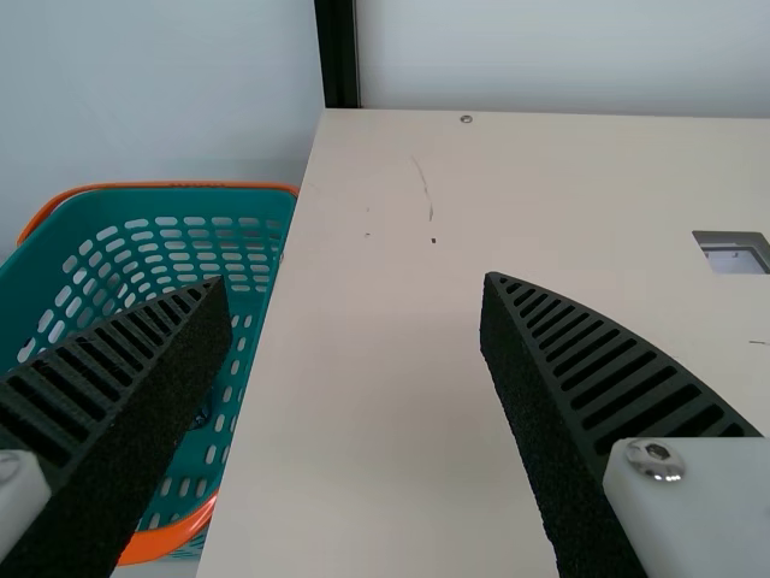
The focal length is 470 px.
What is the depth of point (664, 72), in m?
0.55
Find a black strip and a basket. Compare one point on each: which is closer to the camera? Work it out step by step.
Black strip: at (332, 33), depth ≈ 49.8 cm
Basket: at (122, 246), depth ≈ 56.9 cm
Depths: 49.8 < 56.9
Closer to the camera: black strip
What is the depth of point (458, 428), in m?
0.30
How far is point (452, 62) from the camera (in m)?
0.56
